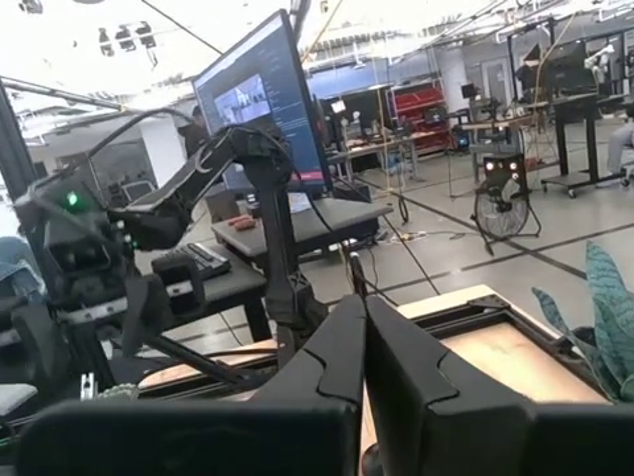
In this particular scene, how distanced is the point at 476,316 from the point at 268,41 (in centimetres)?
79.3

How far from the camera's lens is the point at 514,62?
5105mm

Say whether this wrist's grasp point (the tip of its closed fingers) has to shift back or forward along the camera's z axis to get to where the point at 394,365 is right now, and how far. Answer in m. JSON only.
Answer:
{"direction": "back", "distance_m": 0.037}

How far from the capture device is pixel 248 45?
113.6 centimetres

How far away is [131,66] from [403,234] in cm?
343.3

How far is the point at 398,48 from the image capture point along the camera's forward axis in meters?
5.12

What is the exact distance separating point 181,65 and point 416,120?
2822 mm

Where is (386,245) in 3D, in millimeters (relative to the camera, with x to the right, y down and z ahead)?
(712, 75, 4409)

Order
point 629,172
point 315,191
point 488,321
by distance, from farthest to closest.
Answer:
1. point 629,172
2. point 315,191
3. point 488,321

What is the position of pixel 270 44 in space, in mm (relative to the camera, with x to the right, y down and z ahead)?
(-114, -472, 1048)

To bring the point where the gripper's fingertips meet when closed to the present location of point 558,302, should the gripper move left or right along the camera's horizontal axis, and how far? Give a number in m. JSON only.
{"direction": "right", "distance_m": 1.471}

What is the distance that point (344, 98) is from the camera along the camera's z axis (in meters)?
5.21

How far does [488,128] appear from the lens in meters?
5.12

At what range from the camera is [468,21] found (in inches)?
198.62

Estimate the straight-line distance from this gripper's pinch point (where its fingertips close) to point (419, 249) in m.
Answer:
4.08

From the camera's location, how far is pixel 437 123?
17.470 ft

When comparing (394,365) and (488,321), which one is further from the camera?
(488,321)

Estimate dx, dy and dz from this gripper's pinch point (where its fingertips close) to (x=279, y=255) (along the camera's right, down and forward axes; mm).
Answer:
(-75, 11, 608)

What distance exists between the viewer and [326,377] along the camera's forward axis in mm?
64

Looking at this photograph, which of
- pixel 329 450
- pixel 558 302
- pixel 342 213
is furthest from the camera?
pixel 558 302

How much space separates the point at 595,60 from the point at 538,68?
0.60m

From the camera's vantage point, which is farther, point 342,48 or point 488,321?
point 342,48

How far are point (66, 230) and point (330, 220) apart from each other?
95.4 cm

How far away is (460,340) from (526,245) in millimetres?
3196

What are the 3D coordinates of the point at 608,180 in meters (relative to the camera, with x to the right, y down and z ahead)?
(3.201, -0.631, 4.642)

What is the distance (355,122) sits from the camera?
207.59 inches

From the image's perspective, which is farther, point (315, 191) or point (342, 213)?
point (342, 213)
